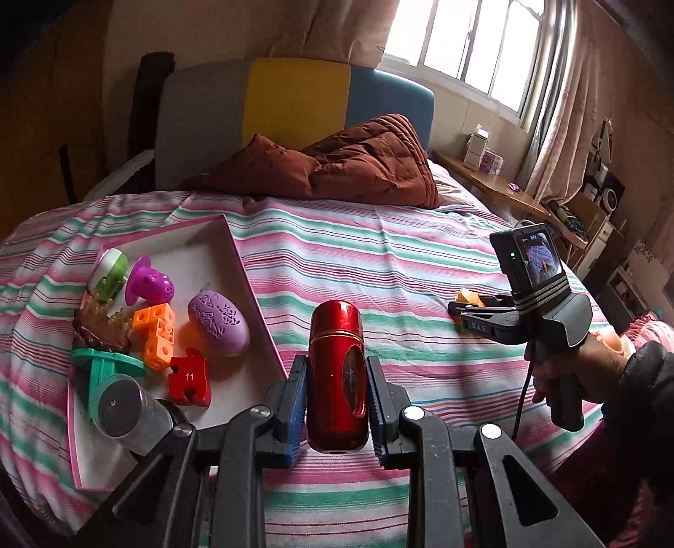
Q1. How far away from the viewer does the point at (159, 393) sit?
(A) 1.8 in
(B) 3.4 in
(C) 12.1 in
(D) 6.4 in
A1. (D) 6.4 in

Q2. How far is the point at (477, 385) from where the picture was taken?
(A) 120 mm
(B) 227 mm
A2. (B) 227 mm

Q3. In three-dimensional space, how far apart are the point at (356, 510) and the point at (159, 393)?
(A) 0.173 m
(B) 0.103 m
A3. (A) 0.173 m

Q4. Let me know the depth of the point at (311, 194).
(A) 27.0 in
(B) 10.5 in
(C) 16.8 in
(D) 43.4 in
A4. (C) 16.8 in

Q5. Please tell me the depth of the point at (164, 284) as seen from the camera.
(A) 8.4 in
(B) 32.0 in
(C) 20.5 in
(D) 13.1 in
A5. (A) 8.4 in

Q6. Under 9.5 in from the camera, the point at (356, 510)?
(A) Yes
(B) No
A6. (A) Yes

